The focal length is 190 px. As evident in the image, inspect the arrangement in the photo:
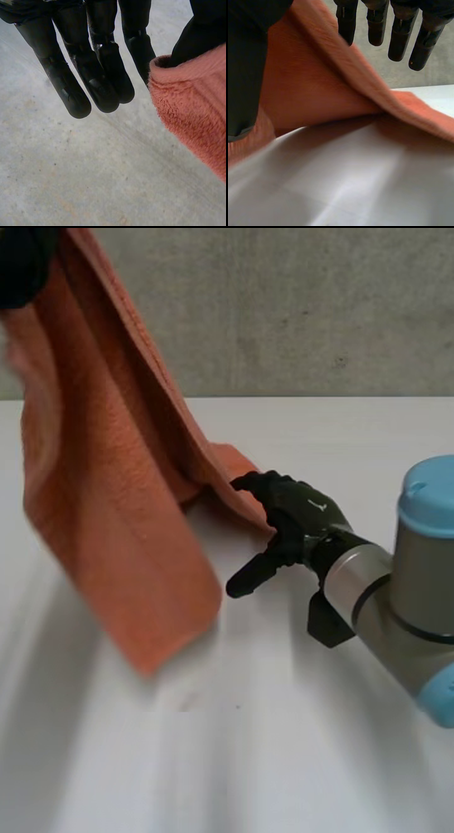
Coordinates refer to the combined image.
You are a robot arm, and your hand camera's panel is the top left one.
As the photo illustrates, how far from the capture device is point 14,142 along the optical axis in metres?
0.81

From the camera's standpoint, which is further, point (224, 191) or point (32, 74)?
point (32, 74)

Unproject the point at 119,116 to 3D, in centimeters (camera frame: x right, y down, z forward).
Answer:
(3.0, 1.5, 79.2)

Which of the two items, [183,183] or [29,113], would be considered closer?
[183,183]

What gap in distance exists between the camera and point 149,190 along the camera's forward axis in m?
0.67

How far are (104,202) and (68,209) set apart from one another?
0.13 meters

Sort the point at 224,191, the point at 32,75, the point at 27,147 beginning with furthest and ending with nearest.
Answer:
the point at 32,75
the point at 27,147
the point at 224,191

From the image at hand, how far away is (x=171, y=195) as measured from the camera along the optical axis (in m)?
0.65

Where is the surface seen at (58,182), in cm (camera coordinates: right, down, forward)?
(-20.9, 26.8, 71.9)

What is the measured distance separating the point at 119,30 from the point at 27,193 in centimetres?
85.3

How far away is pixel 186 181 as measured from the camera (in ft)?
2.17

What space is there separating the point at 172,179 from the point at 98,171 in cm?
28.3

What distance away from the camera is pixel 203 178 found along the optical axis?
0.66 meters

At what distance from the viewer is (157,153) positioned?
71.4cm

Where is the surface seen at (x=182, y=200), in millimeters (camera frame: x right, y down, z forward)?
(251, 312, 640)

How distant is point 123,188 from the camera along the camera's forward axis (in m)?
0.68

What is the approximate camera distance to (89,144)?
76.2cm

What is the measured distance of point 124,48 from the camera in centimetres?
92.6

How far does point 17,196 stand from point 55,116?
1.108ft

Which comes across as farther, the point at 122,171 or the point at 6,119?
the point at 6,119

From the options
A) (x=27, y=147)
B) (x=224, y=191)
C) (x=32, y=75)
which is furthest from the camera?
(x=32, y=75)

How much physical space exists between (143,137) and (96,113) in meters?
0.23

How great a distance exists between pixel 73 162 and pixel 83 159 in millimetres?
42
